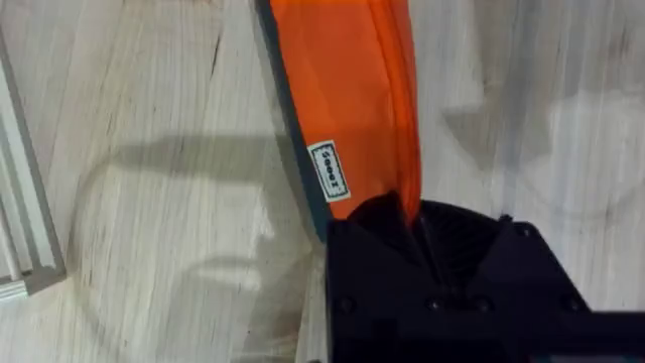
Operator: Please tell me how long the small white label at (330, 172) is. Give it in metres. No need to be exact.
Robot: Looks like 0.03 m.
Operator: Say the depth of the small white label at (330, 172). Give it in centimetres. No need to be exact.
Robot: Approximately 21 cm.
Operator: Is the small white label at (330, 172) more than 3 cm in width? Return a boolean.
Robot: False
